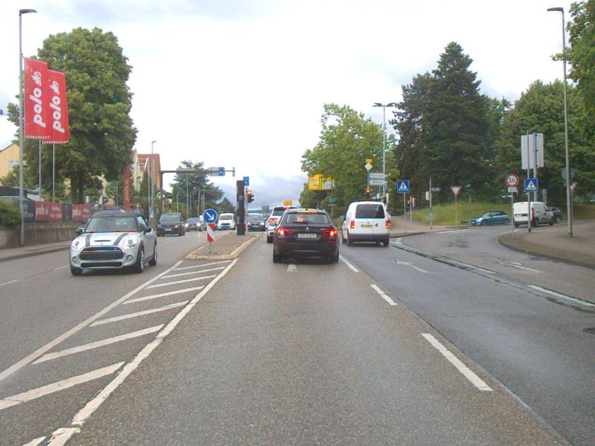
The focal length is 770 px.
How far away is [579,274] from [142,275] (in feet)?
33.6

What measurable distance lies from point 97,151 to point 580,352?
209 feet

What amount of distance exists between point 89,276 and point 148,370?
1193 cm

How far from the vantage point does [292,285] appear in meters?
15.1

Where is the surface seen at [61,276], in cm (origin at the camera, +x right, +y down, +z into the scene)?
(-582, 125, 1908)

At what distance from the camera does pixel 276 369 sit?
24.3 ft

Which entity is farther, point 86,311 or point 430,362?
point 86,311

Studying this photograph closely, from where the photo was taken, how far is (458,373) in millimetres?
7181

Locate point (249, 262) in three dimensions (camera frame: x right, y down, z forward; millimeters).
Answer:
(-1360, 1065, 21624)

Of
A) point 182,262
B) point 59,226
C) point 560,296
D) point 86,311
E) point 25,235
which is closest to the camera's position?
point 86,311

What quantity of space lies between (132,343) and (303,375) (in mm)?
2526

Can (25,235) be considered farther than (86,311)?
Yes

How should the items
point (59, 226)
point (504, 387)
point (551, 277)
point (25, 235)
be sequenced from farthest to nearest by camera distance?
point (59, 226) → point (25, 235) → point (551, 277) → point (504, 387)

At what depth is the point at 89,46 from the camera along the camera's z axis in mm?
69659

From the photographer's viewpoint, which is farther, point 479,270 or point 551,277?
point 479,270

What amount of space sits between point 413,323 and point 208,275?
8123mm

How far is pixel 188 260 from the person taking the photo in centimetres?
2317

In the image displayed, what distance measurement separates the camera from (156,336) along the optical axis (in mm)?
9231

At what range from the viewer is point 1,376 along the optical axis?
7.33 metres

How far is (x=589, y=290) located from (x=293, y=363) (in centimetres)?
885

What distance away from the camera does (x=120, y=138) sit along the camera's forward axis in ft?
229

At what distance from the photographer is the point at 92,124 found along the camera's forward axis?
67.5 metres

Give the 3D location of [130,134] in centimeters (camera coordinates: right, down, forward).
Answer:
(-1503, -764, 6950)
